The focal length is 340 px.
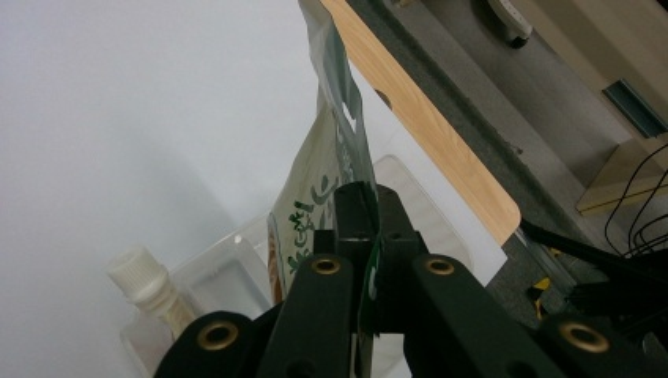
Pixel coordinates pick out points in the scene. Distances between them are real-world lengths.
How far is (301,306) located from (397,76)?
475 millimetres

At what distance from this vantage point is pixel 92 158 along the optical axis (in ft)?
0.989

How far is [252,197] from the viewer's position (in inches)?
13.19

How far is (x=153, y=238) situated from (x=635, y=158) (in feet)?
5.794

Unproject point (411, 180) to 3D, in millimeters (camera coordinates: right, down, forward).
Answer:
(68, -7, 298)

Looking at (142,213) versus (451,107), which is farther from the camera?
(451,107)

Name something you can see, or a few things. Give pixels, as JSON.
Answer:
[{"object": "hanging green pouch", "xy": [315, 205]}]

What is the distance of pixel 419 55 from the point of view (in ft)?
4.627

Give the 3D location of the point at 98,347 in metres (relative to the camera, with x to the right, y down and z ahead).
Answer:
(-0.176, 0.119, 0.255)

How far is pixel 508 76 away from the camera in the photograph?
1540mm

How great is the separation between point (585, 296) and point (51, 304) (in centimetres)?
143.6

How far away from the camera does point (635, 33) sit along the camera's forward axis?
0.986 meters

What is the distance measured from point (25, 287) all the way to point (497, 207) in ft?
1.633

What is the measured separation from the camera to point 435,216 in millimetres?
297

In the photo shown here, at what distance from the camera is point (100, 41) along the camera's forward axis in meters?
0.343

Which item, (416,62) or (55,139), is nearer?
(55,139)

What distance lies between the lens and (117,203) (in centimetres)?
29.4

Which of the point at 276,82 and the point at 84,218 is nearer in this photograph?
the point at 84,218
